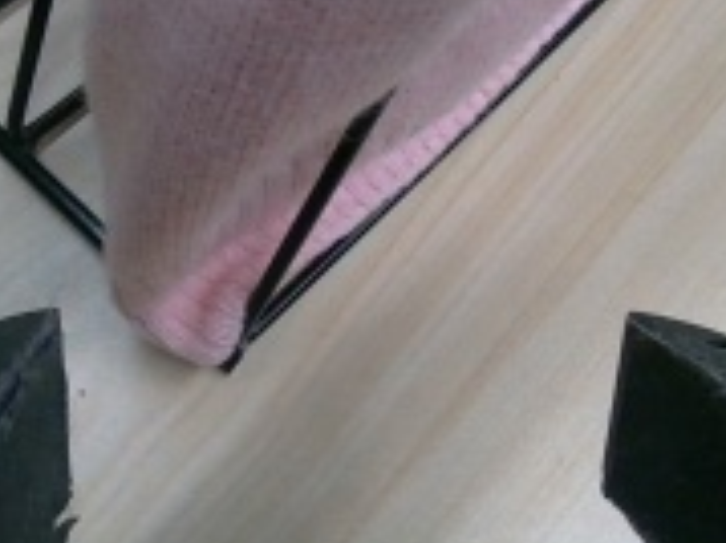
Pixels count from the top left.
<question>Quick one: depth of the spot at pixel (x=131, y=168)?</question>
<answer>About 4.5 inches.</answer>
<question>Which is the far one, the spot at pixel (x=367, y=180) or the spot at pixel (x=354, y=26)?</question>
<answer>The spot at pixel (x=367, y=180).</answer>
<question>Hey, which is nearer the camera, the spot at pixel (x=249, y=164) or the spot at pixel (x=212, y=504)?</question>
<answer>The spot at pixel (x=249, y=164).</answer>
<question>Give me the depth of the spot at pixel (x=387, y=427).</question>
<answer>About 6.9 inches.</answer>
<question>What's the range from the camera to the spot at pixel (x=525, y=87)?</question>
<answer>About 8.3 inches.</answer>
